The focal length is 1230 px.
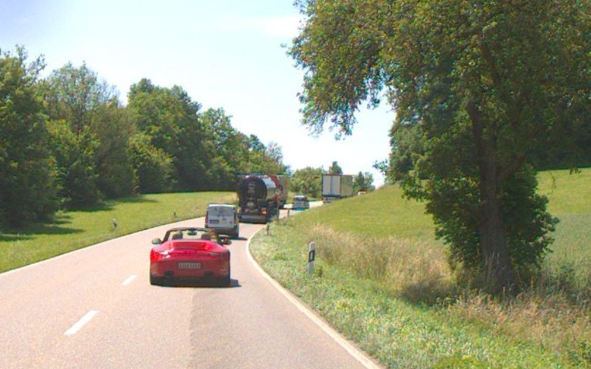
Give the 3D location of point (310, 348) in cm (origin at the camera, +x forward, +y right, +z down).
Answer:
(1447, 17, 185)

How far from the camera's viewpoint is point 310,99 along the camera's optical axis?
31.7 metres

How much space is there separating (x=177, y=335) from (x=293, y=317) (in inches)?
134

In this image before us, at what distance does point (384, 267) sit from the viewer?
35499 mm

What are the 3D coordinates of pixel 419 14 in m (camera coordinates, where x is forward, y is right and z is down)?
(26.08, 2.59, -3.40)

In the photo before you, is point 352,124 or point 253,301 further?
point 352,124

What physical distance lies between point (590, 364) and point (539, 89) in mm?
11457

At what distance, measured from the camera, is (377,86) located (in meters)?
31.7

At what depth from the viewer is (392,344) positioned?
44.1 ft

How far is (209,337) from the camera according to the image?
52.1 feet

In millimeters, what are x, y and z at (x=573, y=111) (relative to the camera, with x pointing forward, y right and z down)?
(26536, 5878, -1469)

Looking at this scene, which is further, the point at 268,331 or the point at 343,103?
the point at 343,103

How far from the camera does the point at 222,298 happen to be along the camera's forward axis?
23325 mm

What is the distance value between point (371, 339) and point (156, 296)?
32.8 feet

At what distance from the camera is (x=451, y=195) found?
2937cm

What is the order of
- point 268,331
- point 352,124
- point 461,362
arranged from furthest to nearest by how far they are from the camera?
point 352,124, point 268,331, point 461,362

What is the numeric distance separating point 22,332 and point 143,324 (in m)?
1.98

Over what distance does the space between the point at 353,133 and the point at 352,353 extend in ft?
59.8

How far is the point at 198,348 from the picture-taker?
47.3 feet

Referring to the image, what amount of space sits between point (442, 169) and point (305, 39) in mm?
4420

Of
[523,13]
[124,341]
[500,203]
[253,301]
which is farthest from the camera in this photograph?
[500,203]

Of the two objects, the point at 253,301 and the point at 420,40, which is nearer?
the point at 253,301

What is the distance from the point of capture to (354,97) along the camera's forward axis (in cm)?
2857
